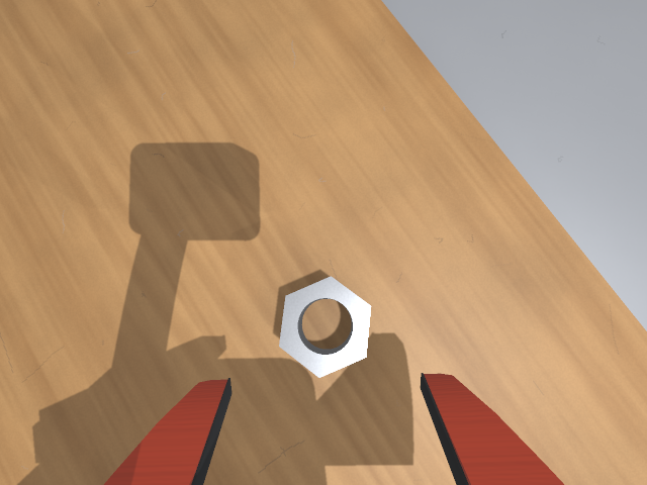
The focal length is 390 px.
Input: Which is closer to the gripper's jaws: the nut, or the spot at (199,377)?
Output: The nut
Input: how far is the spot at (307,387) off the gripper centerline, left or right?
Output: Left 7 millimetres
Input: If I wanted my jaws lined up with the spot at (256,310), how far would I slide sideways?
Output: Left 28 millimetres
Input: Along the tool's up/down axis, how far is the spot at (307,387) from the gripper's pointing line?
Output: Down 28 millimetres
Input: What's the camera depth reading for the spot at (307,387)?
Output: 156 millimetres
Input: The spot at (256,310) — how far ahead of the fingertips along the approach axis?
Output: 48 millimetres
